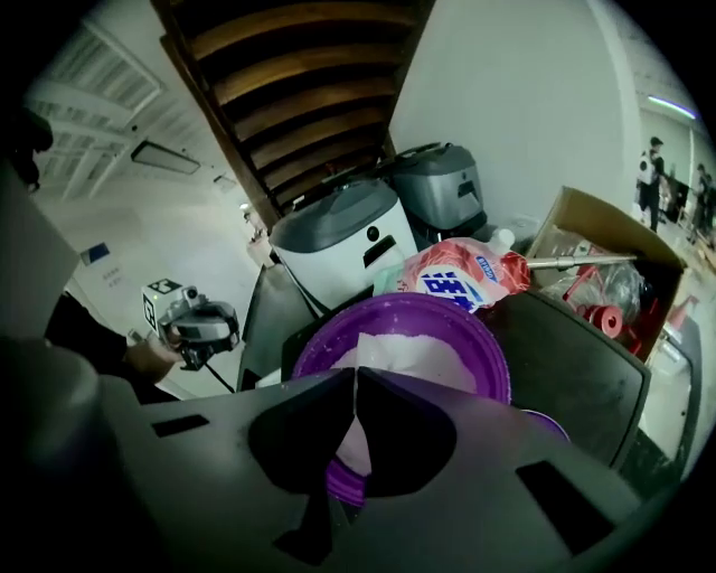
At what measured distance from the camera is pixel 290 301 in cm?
237.9

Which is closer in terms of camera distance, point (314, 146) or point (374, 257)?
point (374, 257)

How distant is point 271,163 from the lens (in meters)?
1.032

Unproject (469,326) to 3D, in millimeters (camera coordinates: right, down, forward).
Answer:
(90, 33, 117)

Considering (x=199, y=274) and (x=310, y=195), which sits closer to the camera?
(x=310, y=195)

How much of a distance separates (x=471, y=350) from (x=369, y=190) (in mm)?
555

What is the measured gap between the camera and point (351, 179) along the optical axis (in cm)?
52.6

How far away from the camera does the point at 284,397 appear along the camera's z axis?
0.199 ft

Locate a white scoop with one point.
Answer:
[367, 353]

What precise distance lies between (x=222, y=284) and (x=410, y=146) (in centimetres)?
308.4

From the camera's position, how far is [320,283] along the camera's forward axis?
0.595 m

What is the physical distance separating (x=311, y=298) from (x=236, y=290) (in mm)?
2676

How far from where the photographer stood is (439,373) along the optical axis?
0.152m

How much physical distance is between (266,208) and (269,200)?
73mm

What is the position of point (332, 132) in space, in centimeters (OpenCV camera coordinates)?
(-18.1, -120.3, 105.3)

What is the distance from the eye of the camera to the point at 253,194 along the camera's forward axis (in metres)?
1.230

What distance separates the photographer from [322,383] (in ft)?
0.272
